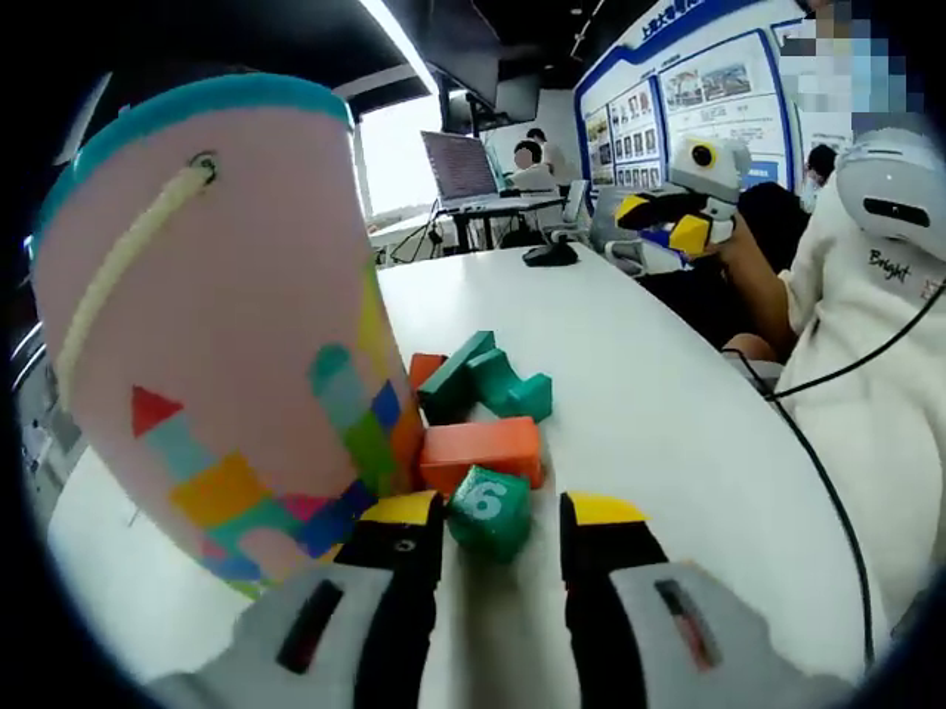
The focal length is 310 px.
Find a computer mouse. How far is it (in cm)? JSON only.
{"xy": [552, 256], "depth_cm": 51.8}
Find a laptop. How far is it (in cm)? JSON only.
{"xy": [458, 172], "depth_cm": 80.0}
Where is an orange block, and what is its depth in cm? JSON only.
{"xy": [475, 451], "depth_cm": 14.9}
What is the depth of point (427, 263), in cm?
67.3
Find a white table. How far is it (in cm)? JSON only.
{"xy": [652, 399], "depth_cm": 20.4}
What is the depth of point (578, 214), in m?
2.169
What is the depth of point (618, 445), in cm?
17.4
